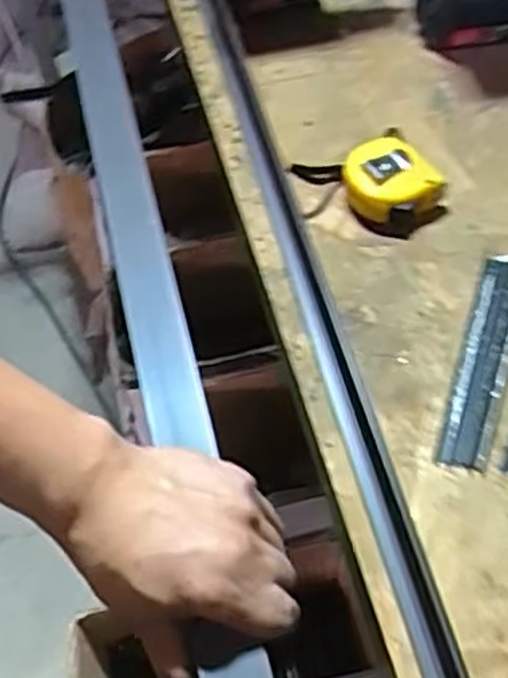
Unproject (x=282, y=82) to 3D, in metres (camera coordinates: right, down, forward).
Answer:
(0.026, -0.225, 0.711)

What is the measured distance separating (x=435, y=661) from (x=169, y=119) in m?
1.22

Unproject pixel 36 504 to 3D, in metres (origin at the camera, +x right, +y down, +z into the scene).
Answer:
(-0.106, 0.081, 0.392)

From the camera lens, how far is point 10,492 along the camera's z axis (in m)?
0.39

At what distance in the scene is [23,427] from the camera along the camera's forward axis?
0.38m

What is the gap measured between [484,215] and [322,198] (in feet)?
0.41

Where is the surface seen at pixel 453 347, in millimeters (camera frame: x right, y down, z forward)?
(138, 6, 545)

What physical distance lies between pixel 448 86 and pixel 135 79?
937 mm

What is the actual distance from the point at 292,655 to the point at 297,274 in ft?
2.32

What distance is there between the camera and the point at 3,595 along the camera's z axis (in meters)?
1.40

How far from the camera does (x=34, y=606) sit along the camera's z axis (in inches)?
53.74

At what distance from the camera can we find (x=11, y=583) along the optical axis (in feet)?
4.58

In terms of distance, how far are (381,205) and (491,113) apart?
0.15m

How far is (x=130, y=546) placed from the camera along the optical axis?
1.276 feet

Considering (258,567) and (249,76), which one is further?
(249,76)

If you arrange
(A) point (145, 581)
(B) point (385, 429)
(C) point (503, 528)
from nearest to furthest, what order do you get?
(A) point (145, 581), (C) point (503, 528), (B) point (385, 429)

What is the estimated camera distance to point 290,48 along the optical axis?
737mm

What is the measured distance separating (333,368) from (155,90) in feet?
3.60

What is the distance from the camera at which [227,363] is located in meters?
1.04

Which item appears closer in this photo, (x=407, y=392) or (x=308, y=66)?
(x=407, y=392)

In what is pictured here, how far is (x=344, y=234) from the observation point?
0.61 meters

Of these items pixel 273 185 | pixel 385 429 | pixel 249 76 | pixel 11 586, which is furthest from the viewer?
pixel 11 586
